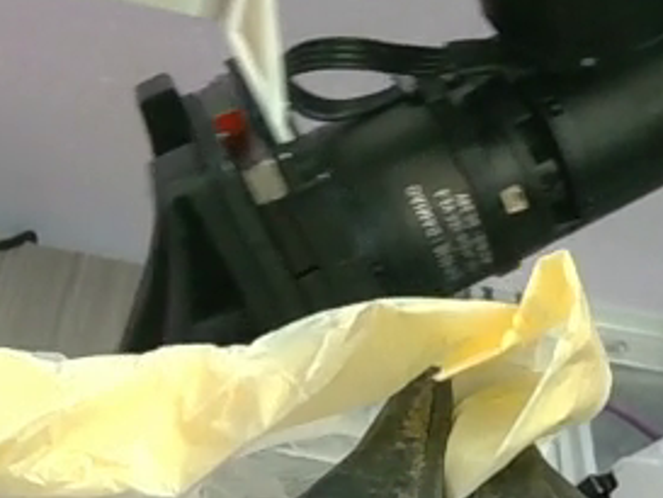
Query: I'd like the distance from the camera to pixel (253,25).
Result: roughly 24.3 centimetres
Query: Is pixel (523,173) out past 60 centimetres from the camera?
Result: no
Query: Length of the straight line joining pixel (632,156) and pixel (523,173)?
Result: roughly 2.9 centimetres
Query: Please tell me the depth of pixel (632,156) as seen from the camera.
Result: roughly 26.0 centimetres
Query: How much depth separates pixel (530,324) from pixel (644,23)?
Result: roughly 10.2 centimetres
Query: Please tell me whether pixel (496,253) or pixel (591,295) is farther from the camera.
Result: pixel (591,295)
